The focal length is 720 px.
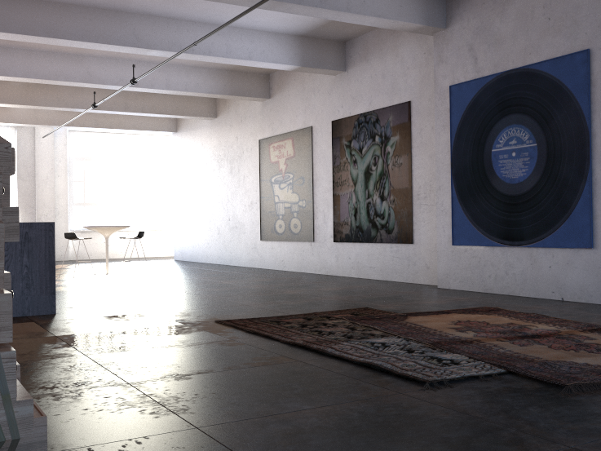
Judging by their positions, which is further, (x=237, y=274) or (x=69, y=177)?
(x=69, y=177)

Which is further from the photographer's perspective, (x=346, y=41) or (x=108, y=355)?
(x=346, y=41)

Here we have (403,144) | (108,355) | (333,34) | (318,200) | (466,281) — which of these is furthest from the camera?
(318,200)

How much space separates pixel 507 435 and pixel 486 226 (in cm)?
619

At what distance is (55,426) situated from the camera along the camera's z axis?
3.30 meters

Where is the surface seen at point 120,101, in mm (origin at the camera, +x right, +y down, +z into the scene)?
(-3972, -2740, 16203)

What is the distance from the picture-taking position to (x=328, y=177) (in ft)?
41.8

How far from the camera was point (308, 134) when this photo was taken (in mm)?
13323

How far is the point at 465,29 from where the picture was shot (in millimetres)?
9193

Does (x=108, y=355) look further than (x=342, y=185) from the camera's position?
No

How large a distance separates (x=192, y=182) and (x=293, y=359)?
14.4 meters

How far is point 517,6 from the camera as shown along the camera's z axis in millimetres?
8377

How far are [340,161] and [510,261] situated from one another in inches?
177

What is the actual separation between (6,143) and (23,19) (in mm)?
7798

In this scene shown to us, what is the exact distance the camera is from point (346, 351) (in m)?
4.83

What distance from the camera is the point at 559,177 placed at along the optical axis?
25.7 ft

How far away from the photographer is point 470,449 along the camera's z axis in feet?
9.04

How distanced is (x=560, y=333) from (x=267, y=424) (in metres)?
2.95

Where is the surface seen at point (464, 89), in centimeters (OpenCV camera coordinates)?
(211, -176, 920)

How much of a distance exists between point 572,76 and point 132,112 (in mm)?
10969

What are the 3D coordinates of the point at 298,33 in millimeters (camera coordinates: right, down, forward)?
(-25, -3085, 11580)

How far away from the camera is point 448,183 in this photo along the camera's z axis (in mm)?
9515

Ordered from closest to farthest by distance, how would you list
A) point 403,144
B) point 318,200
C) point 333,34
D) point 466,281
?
point 466,281
point 403,144
point 333,34
point 318,200
